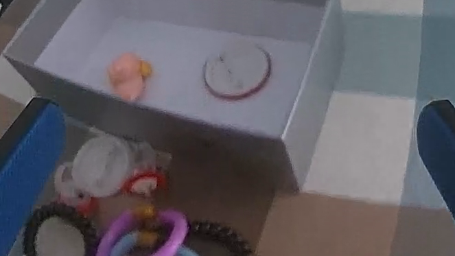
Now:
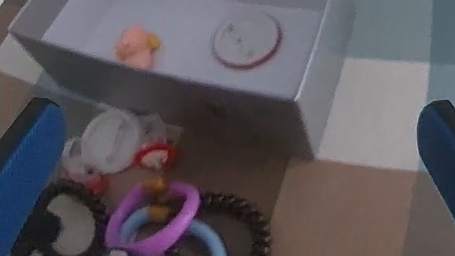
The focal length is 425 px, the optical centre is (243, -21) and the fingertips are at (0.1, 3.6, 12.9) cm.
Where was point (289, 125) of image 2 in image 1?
[275, 159]
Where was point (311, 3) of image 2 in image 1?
[301, 37]
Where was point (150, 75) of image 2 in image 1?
[141, 108]
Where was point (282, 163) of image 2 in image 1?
[268, 194]
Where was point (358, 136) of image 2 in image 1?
[344, 170]
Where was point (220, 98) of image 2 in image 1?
[209, 133]
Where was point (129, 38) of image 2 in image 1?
[121, 65]
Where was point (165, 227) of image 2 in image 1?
[154, 252]
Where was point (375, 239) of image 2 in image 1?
out of view
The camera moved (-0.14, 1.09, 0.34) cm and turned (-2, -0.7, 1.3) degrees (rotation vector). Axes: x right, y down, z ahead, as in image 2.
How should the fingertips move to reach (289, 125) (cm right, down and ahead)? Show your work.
In image 1: (275, 159)
Lens distortion: too large to triangulate
Estimated depth ≈ 17.1 cm
Right of the camera ≈ 1.9 cm
Down from the camera ≈ 6.2 cm
From the fingertips = (right, down, depth) − fingertips = (1.9, 6.2, 17.1) − (0.1, 3.6, 12.9) = (1.8, 2.6, 4.2) cm
Between the fingers? no
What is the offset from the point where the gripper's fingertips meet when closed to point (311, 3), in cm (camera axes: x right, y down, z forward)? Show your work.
In image 1: (301, 37)
Lens distortion: small
Corrected for the turn = (301, 37) rotated by (2, 0.7, -1.3) degrees = (307, 21)
Parallax in y = 21 − 3 = 18 px
Pixels from centre = 21 − (-21) = 42 px
Depth = (focal length × move down − pixels from centre × move ahead) / parallax = (425 × 1.09 − 42 × 0.34) / 18 = (463.25 − 14.28) / 18 = 448.97 / 18 = 24.9 cm
Right of the camera = (x − centre x) × depth / focal length = (311 − 243) × 24.9 / 425 = 4.0 cm
Down from the camera = (y − centre y) × depth / focal length = (3 − (-21)) × 24.9 / 425 = 1.4 cm
From the fingertips = (right, down, depth) − fingertips = (4.0, 1.4, 24.9) − (0.1, 3.6, 12.9) = (3.9, -2.2, 12.0) cm
Between the fingers? no
